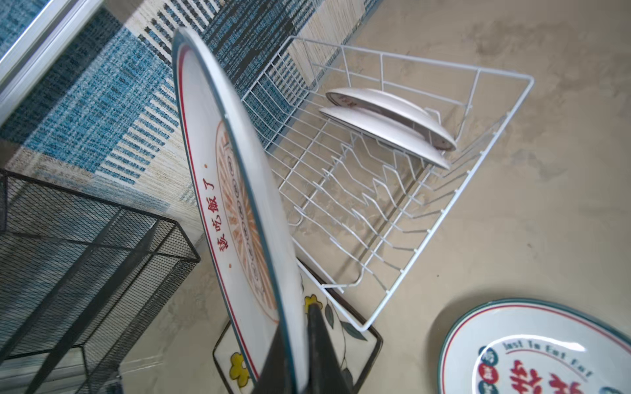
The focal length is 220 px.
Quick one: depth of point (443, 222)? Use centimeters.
34.3 centimeters or so.
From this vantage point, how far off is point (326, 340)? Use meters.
Estimated at 0.072 meters.
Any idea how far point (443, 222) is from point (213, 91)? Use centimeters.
Roughly 37.5 centimeters.
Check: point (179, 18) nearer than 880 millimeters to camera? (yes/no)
yes
